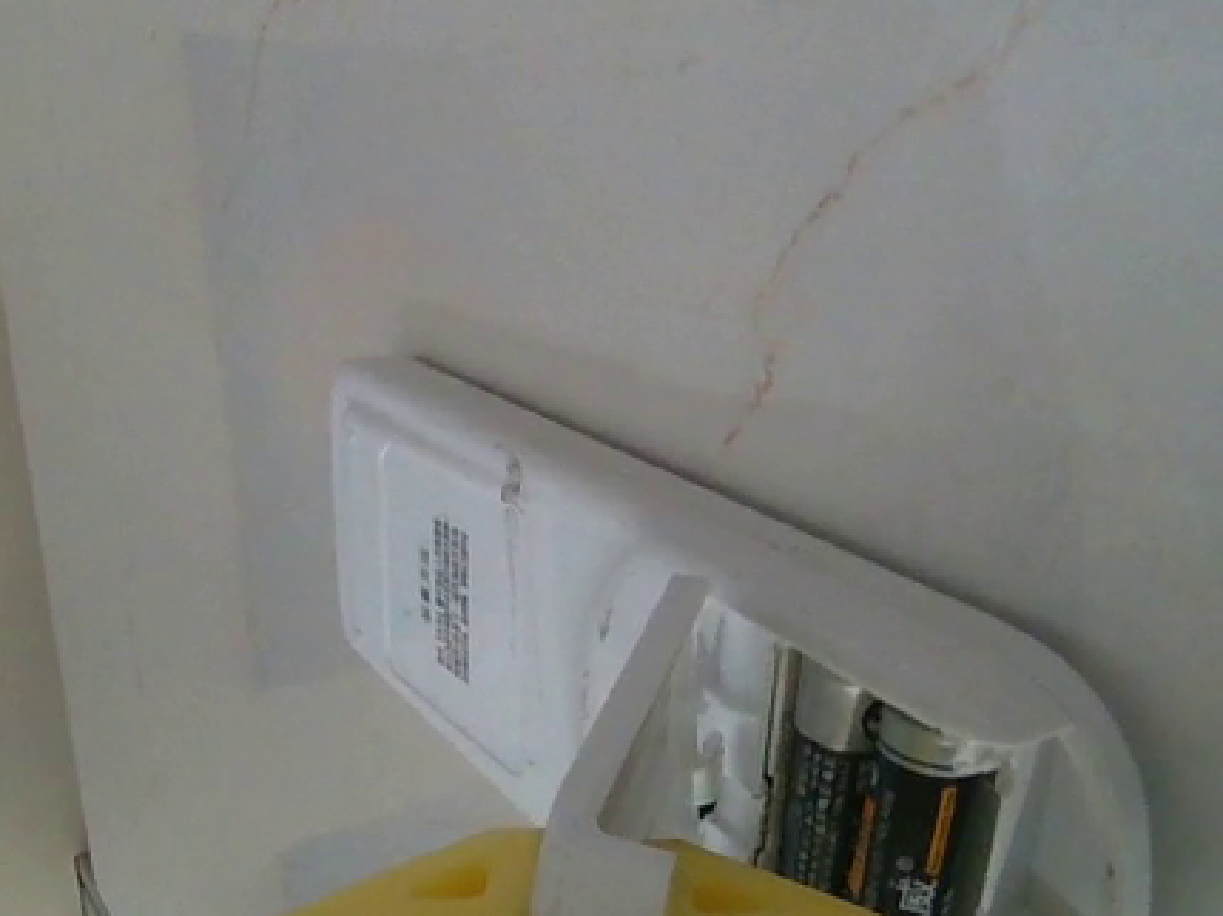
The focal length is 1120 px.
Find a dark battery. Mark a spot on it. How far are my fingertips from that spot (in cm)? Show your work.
Where the fingertips would meet: at (602, 891), depth ≈ 9.4 cm
Dark battery: at (928, 806), depth ≈ 9.9 cm
Forward = object depth - fingertip depth = 9.9 - 9.4 = 0.5 cm
Right of the fingertips ≈ 2.9 cm
Down from the fingertips ≈ -0.6 cm
Straight-line distance = sqrt(forward^2 + right^2 + down^2) = sqrt(0.5^2 + 2.9^2 + (-0.6)^2) = 3.0 cm
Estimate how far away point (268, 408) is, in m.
0.27
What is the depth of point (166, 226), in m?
0.31
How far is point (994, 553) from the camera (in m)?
0.10
